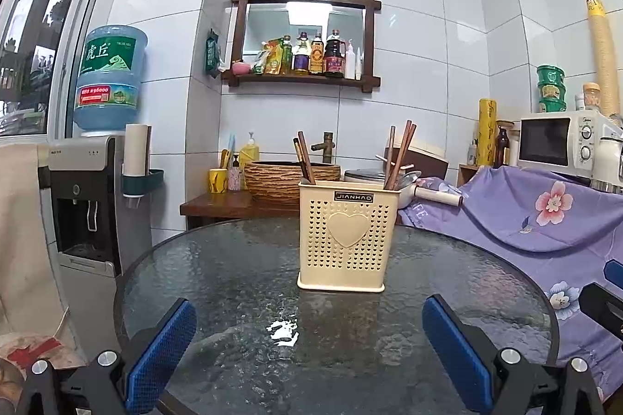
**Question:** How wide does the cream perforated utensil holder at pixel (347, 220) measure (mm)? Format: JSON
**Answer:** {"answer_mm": 129}

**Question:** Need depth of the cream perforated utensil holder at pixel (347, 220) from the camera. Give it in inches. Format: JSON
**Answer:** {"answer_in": 15.2}

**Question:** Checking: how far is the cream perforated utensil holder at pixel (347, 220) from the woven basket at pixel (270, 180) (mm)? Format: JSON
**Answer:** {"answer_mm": 640}

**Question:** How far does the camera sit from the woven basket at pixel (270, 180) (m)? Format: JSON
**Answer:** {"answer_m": 0.982}

